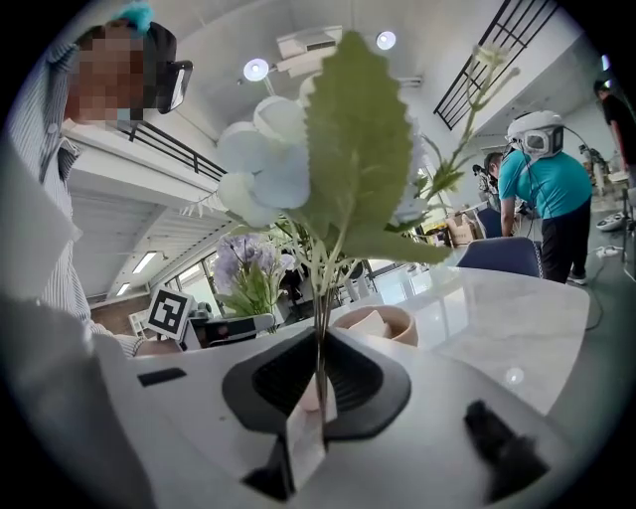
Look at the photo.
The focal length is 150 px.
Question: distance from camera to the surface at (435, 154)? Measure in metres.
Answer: I'd estimate 3.06 m.

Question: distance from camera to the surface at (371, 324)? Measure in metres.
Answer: I'd estimate 0.30 m.

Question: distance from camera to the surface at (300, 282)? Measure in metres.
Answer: I'd estimate 3.00 m.

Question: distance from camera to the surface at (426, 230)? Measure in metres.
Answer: I'd estimate 3.33 m.

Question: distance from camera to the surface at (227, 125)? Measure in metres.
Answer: I'd estimate 3.36 m.

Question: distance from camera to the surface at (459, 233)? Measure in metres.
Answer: I'd estimate 2.67 m.

